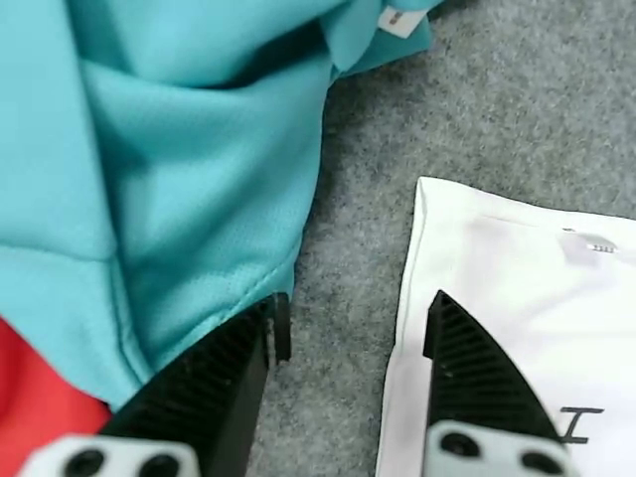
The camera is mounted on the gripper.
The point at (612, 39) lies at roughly 17.4 cm from the camera.
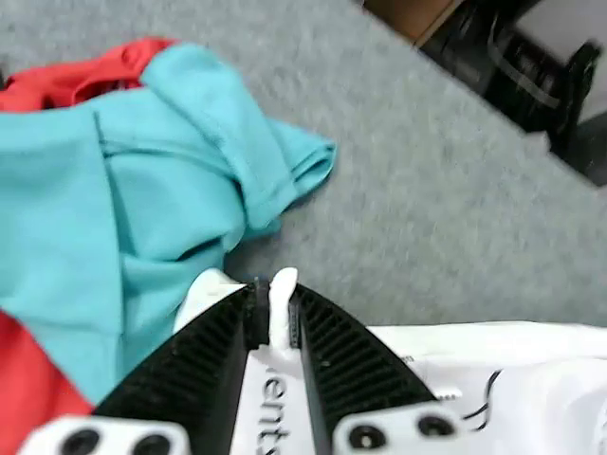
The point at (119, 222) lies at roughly 20.3 cm from the camera.
